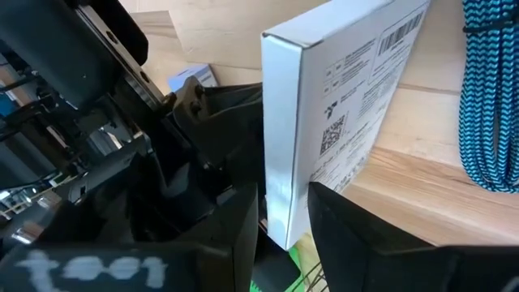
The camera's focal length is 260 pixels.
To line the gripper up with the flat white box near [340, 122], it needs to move 0.8 inches right.
